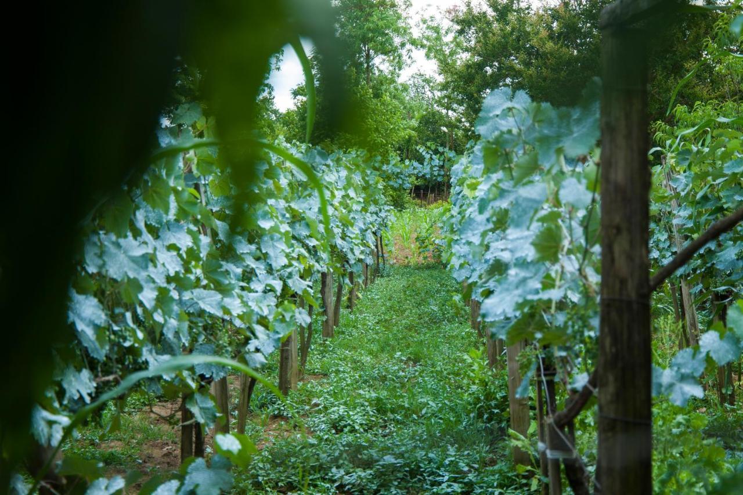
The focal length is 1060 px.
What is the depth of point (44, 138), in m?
2.480
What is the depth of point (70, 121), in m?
2.487
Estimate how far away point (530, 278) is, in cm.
444.2
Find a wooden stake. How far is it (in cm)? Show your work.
Pixel: (626, 264)
Opposite edges: (622, 4), (626, 491)
Span in the image = √((626 - 622)² + (491 - 4)²) = 487 px
Physical span ≈ 165.0 cm
Depth = focal length × physical span / span in the image = 1060 × 165.0 / 487 = 359.1 cm
